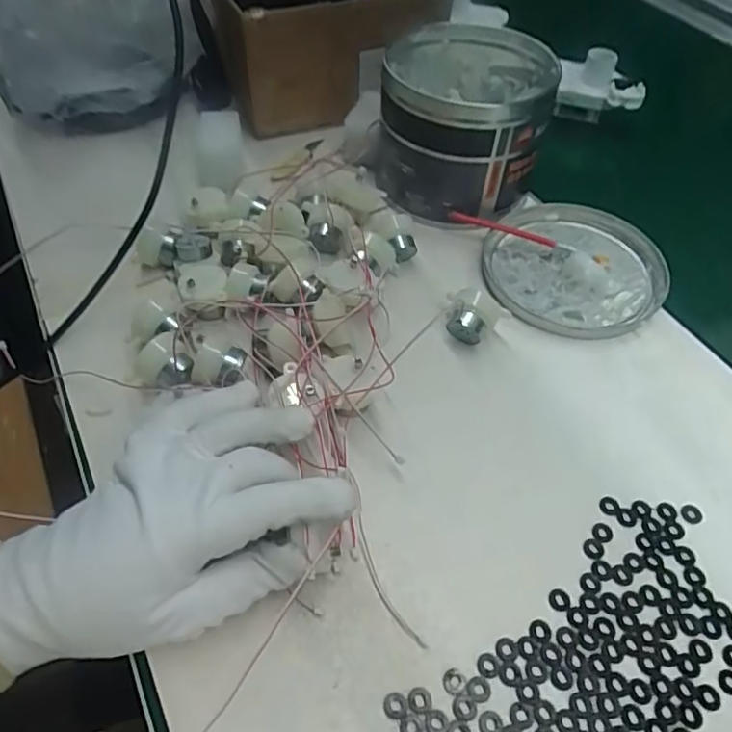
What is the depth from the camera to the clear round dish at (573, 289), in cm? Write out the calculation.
Edge pixels: (481, 271), (669, 271)
Actual span parallel to the image plane ≈ 13.8 cm
Apparent span = 669 - 481 = 188 px
Focal length ≈ 590 px
Distance = focal length · actual span / apparent span = 590 · 13.8 / 188 = 43.3 cm
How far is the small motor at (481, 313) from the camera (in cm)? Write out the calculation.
Edge pixels: (448, 333), (491, 297)
Actual span parallel to the image plane ≈ 3.6 cm
Apparent span = √((491 - 448)² + (333 - 297)²) = 56 px
Distance = focal length · actual span / apparent span = 590 · 3.6 / 56 = 37.9 cm
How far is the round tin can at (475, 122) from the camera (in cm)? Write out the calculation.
Edge pixels: (445, 22), (445, 222)
Actual span parallel to the image plane ≈ 15.8 cm
Apparent span = 222 - 22 = 200 px
Distance = focal length · actual span / apparent span = 590 · 15.8 / 200 = 46.6 cm
